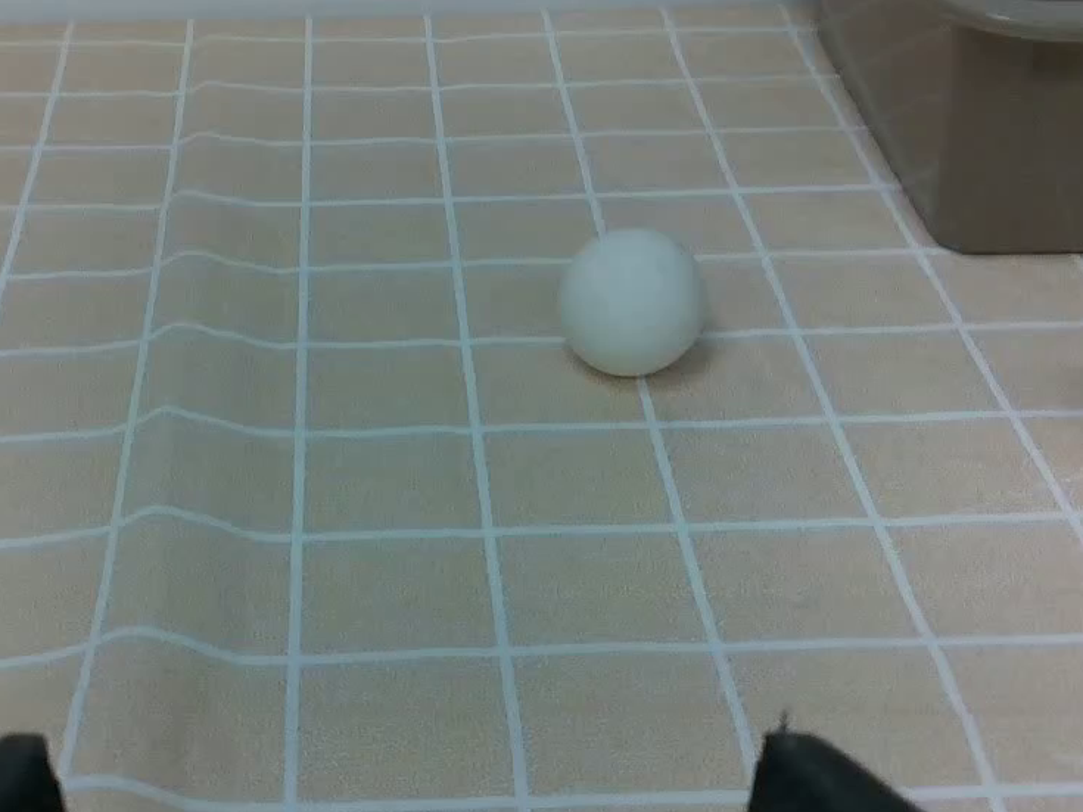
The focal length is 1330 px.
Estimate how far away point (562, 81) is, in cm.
50.1
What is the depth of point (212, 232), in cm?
42.6
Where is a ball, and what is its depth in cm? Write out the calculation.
Location: (631, 296)
Opposite edges: (559, 303), (705, 303)
Size in the image = 705 − 559 = 146 px
True size ≈ 3.9 cm
Depth = focal length × true size ÷ size in the image = 1330 × 3.9 ÷ 146 = 35.5 cm
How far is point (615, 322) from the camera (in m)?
0.350
